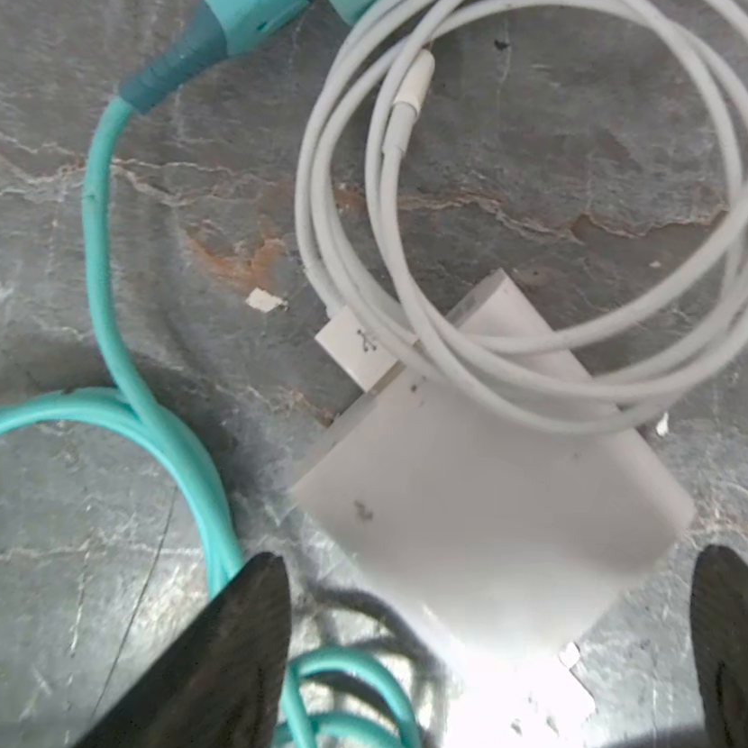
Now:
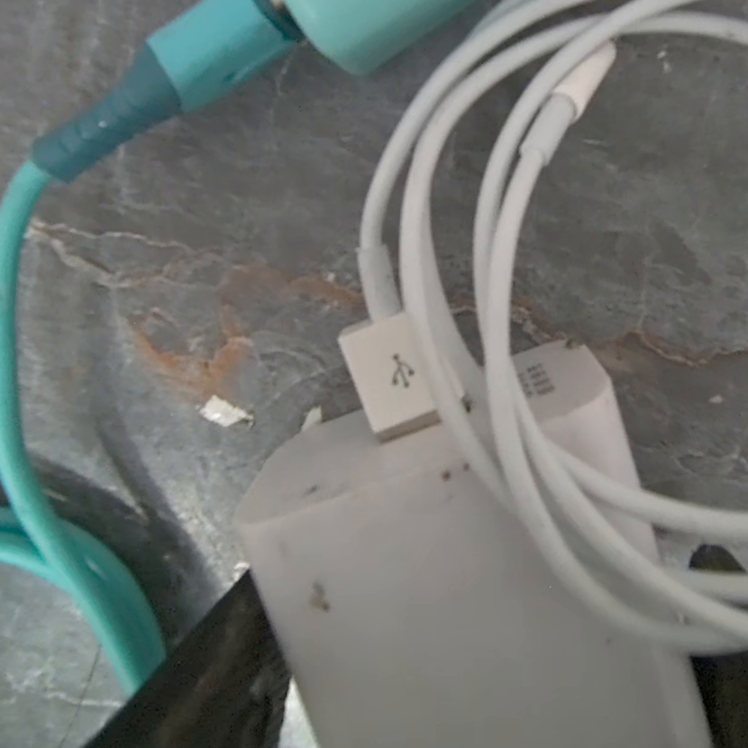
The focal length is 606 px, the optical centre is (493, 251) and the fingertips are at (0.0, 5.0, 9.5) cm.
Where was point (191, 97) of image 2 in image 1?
[234, 41]
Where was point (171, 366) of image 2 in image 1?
[221, 265]
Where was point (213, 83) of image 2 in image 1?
[250, 30]
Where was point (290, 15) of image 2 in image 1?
out of view
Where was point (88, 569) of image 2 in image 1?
[167, 426]
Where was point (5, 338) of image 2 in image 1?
[101, 234]
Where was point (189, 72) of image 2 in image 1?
[234, 19]
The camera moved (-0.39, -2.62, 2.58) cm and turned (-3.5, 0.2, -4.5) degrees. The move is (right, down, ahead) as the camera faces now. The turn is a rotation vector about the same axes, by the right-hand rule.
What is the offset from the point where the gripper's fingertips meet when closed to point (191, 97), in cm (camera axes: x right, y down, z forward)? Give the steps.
In image 1: (234, 41)
Lens distortion: small
Corrected for the turn = (234, 41) rotated by (3.5, -0.2, 4.5) degrees = (244, -22)
Disparity in y = -22 − 97 = -119 px
Pixels from centre = -22 − 251 = -273 px
Depth = (focal length × move down − pixels from centre × move ahead) ÷ disparity = (606 × (-2.62) − (-273) × 2.58) ÷ (-119) = (-1587.72 − (-704.34)) ÷ (-119) = -883.38 ÷ (-119) = 7.4 cm
Right of the camera = (x − centre x) × depth ÷ focal length = (191 − 493) × 7.4 ÷ 606 = -3.7 cm
Down from the camera = (y − centre y) × depth ÷ focal length = (97 − 251) × 7.4 ÷ 606 = -1.9 cm
Offset = (right, down, depth) − fingertips = (-3.7, -1.9, 7.4) − (0.0, 5.0, 9.5) = (-3.7, -6.9, -2.1) cm
Between the fingers? no
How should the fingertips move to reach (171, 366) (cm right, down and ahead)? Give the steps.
In image 1: (221, 265)
Lens distortion: small
Corrected for the turn = (221, 265) rotated by (3.5, -0.2, 4.5) degrees = (219, 206)
Disparity in y = 206 − 366 = -160 px
Pixels from centre = 206 − 251 = -45 px
Depth = (focal length × move down − pixels from centre × move ahead) ÷ disparity = (606 × (-2.62) − (-45) × 2.58) ÷ (-160) = (-1587.72 − (-116.1)) ÷ (-160) = -1471.62 ÷ (-160) = 9.2 cm
Right of the camera = (x − centre x) × depth ÷ focal length = (171 − 493) × 9.2 ÷ 606 = -4.9 cm
Down from the camera = (y − centre y) × depth ÷ focal length = (366 − 251) × 9.2 ÷ 606 = 1.7 cm
Offset = (right, down, depth) − fingertips = (-4.9, 1.7, 9.2) − (0.0, 5.0, 9.5) = (-4.9, -3.3, -0.3) cm
Between the fingers? no
